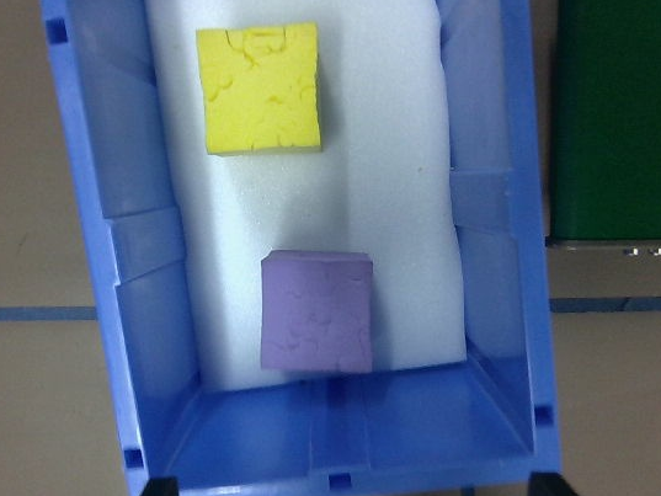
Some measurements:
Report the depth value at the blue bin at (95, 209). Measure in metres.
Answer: Looks like 0.249 metres.
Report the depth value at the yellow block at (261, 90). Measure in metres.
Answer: Looks like 0.284 metres.
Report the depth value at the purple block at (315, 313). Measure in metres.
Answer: Looks like 0.300 metres.
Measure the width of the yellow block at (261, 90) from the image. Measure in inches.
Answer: I'd put it at 2.3 inches.
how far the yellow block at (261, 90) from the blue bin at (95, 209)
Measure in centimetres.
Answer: approx 10.1 centimetres
